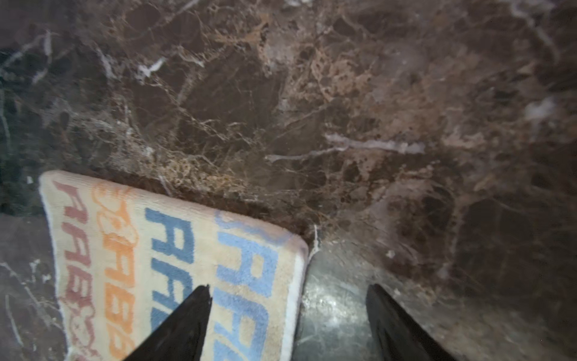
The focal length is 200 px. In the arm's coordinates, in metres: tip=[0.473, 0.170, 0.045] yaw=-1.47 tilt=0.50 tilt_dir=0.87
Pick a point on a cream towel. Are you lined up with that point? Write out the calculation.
Cream towel: at (174, 266)
Where the gripper would land: (296, 275)
Offset right in the picture ≈ -0.094 m
Offset up in the picture ≈ -0.013 m (measured in the arm's xy plane; from this camera angle, the point appears above the landing spot)
Picture right, in the arm's axes = (cos(yaw), sin(yaw)) = (cos(-1.47), sin(-1.47)) = (0.101, -0.995)
Picture up, in the arm's axes = (-sin(yaw), cos(yaw)) = (0.995, 0.101)
Move = offset right * picture right + offset up * picture up = -0.094 * (0.101, -0.995) + (-0.013) * (0.995, 0.101) = (-0.022, 0.092) m
Target = tip + move = (0.473, 0.170) + (-0.022, 0.092) = (0.451, 0.262) m
Length of the move = sqrt((-0.022)^2 + 0.092^2) = 0.095 m
Lined up (within 0.02 m)? 0.095 >= 0.02, so no
